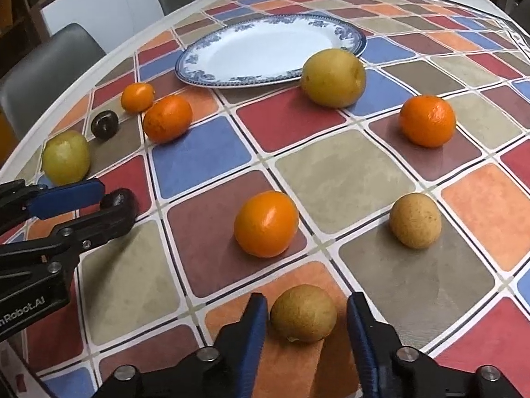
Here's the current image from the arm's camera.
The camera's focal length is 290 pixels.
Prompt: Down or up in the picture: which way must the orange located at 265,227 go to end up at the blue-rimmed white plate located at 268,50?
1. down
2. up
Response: 2

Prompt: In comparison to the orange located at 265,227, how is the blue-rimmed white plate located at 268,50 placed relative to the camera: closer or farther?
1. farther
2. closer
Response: 1

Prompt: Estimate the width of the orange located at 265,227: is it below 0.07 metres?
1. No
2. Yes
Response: 2

